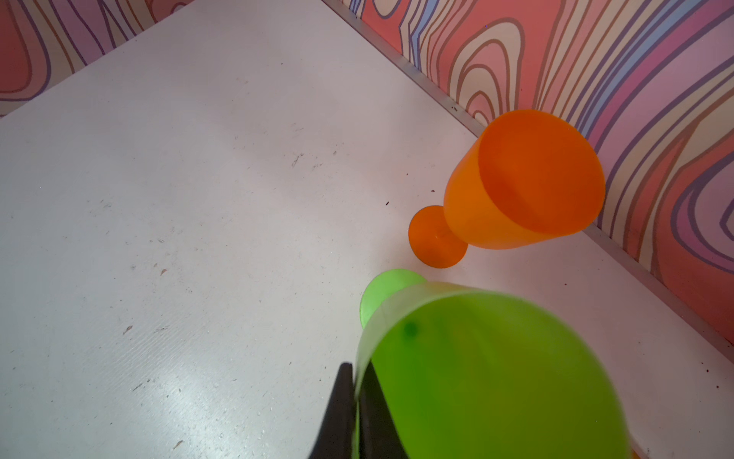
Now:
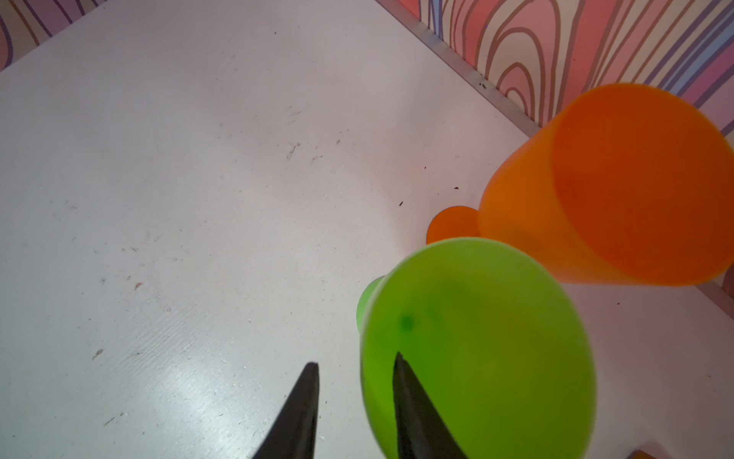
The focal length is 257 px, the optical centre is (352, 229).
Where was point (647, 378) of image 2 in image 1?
[588, 343]
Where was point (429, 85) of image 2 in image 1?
[409, 108]
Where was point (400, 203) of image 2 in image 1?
[387, 203]
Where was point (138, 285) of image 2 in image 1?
[163, 271]
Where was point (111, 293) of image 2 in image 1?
[140, 278]
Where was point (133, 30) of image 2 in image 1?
[161, 58]
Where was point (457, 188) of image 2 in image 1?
[433, 191]
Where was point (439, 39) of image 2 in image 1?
[418, 71]
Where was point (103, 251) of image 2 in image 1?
[133, 242]
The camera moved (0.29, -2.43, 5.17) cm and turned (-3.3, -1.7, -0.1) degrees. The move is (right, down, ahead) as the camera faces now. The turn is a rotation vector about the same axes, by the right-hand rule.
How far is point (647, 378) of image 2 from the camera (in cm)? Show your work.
Same point in image 1: (588, 343)
Lens distortion: small, but non-square pixels can throw off triangulation
Depth by eye ≈ 24.4 cm
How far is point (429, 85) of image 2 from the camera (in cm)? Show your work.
Same point in image 1: (409, 108)
Lens distortion: small, but non-square pixels can throw off triangulation
Depth by eye ≈ 30.7 cm
